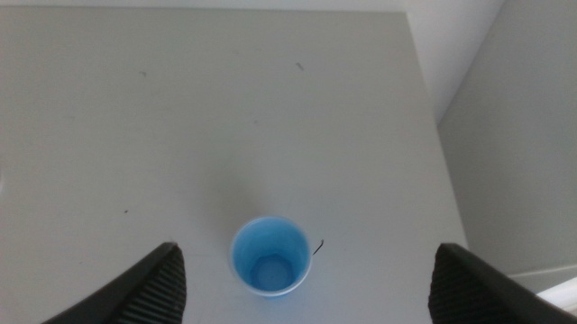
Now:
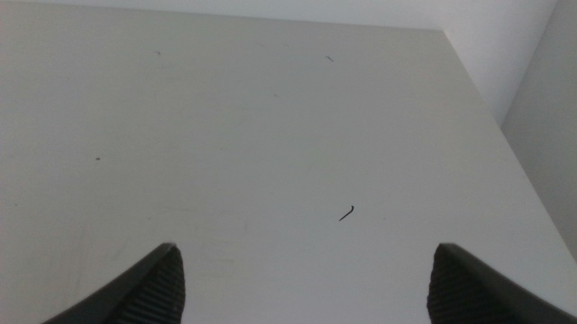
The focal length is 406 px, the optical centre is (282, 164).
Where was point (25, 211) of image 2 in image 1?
[88, 271]
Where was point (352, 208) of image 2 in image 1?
[322, 242]
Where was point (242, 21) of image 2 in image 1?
[215, 14]
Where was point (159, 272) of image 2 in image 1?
on the gripper
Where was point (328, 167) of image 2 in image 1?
[303, 202]
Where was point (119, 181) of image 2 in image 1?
[148, 234]
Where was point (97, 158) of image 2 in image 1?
[126, 213]
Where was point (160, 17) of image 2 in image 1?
[136, 17]
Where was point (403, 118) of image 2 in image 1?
[363, 139]
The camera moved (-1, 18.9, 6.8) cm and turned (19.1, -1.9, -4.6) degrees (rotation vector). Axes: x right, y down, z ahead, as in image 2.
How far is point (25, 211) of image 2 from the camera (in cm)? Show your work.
Match in image 1: (88, 271)
Lens distortion: small
Corrected for the turn = (88, 271) rotated by (-19.1, 1.9, 4.6) degrees = (61, 414)
Disparity in y = 414 - 211 = 203 px
Pixels from centre = 414 - 164 = 250 px
Depth = (focal length * move down - pixels from centre * move ahead) / disparity = (406 * 18.9 - 250 * 6.8) / 203 = (7673.4 - 1700) / 203 = 5973.4 / 203 = 29.4 cm
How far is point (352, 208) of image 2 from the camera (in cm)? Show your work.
Match in image 1: (322, 242)
Lens distortion: small
Corrected for the turn = (322, 242) rotated by (-19.1, 1.9, 4.6) degrees = (329, 403)
Disparity in y = 403 - 208 = 195 px
Pixels from centre = 403 - 164 = 239 px
Depth = (focal length * move down - pixels from centre * move ahead) / disparity = (406 * 18.9 - 239 * 6.8) / 195 = (7673.4 - 1625.2) / 195 = 6048.2 / 195 = 31.0 cm
